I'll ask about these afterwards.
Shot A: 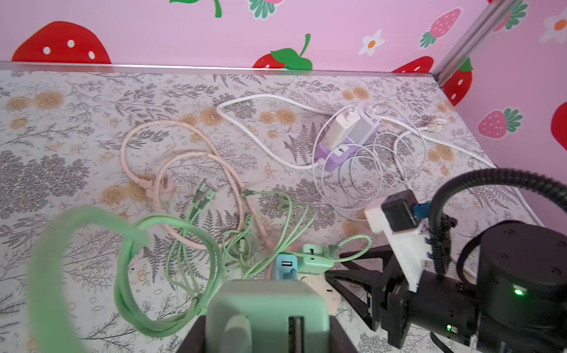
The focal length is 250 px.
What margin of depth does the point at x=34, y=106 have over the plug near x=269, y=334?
12.1 inches behind.

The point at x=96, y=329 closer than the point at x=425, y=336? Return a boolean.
True

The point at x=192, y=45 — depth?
The depth is 19.8 inches.

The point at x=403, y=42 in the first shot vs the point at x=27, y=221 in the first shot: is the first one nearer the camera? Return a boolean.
False

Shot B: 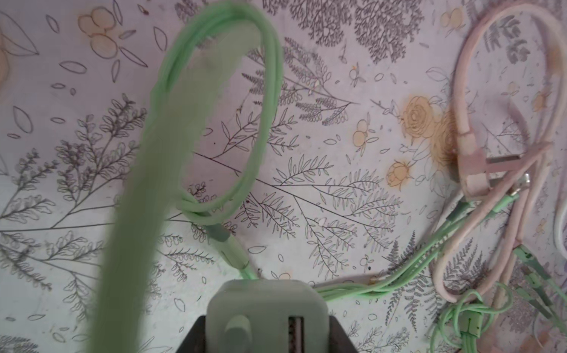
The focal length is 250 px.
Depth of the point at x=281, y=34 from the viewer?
5.3 inches.

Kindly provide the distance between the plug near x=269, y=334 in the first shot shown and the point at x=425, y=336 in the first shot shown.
My estimate is 15.6 inches.

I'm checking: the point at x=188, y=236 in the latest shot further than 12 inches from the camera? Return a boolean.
False

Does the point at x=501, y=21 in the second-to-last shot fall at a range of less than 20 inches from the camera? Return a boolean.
False

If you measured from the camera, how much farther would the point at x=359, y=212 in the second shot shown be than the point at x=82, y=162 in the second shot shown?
Around 2.9 inches, I think.

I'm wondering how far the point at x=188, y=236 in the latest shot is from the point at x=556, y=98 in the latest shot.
Estimated: 13.6 inches.

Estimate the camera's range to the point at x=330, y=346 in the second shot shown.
Its depth is about 3.1 inches.

